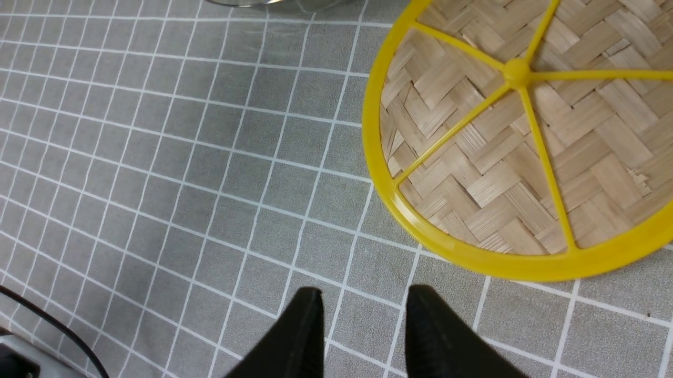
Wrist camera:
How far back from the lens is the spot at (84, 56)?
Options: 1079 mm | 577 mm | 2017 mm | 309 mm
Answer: 577 mm
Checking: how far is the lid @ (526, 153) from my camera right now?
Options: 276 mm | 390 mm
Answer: 276 mm
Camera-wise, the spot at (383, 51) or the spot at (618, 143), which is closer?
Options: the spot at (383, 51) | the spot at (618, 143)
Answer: the spot at (618, 143)
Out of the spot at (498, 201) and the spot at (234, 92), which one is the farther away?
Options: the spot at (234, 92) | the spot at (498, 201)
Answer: the spot at (234, 92)
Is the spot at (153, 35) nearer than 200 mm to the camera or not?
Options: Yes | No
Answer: No
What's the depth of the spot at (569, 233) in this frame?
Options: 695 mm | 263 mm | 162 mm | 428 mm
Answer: 263 mm
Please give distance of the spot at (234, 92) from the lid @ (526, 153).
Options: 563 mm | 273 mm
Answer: 273 mm
